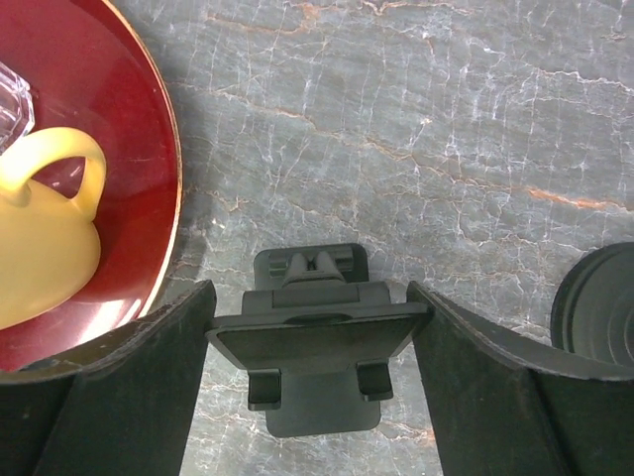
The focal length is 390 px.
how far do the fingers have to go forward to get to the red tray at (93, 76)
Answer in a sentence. To be level with the red tray, the gripper must still advance 155 mm.
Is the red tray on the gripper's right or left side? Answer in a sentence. To line up with the red tray, the gripper must shift left.
